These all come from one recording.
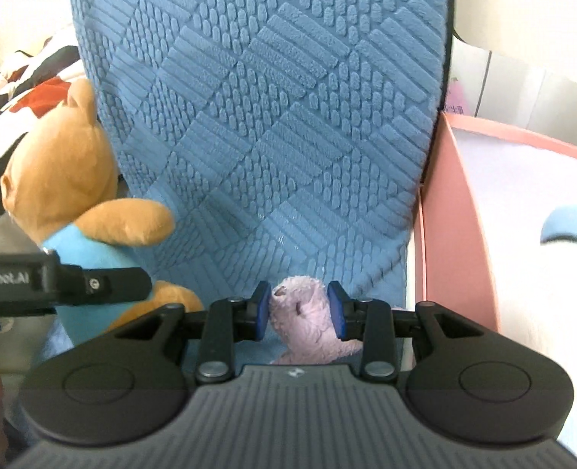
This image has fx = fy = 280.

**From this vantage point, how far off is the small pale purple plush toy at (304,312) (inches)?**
4.9 inches

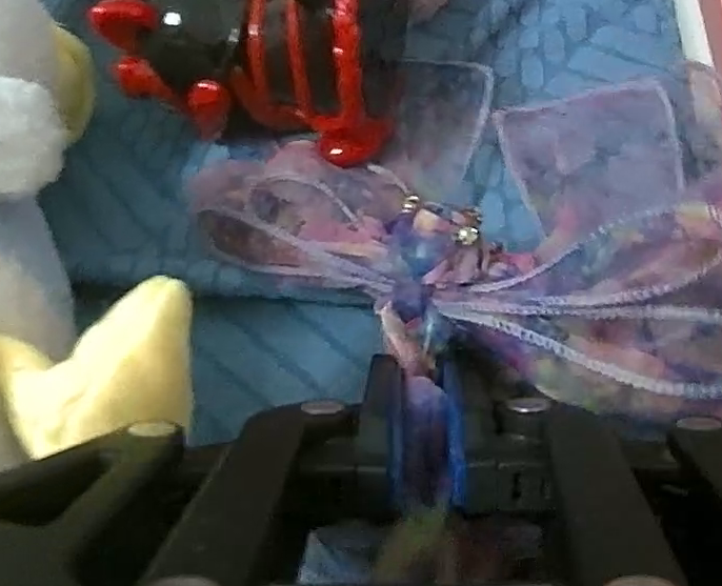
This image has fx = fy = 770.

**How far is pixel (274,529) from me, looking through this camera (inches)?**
2.9 inches

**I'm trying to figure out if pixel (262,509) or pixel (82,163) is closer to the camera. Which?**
Pixel (262,509)

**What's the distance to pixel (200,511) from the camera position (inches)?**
2.9 inches

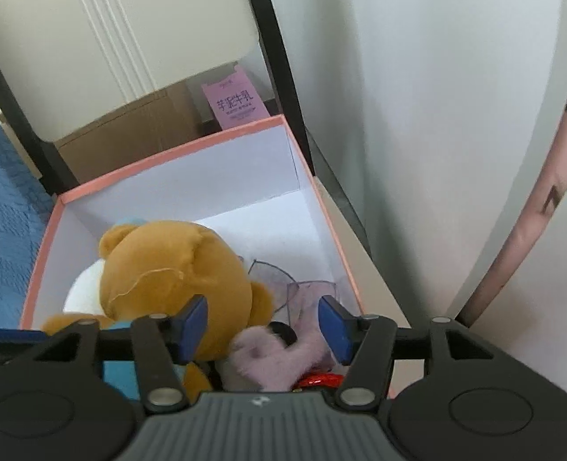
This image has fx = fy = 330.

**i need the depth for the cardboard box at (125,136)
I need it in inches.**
26.4 inches

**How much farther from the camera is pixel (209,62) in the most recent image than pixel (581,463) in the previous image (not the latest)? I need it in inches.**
8.5 inches

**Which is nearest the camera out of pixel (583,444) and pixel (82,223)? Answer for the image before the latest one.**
Pixel (583,444)

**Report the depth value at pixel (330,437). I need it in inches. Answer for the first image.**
1.6 inches

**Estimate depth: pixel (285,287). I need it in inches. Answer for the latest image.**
12.9 inches

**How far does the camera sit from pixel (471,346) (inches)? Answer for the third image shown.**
2.9 inches

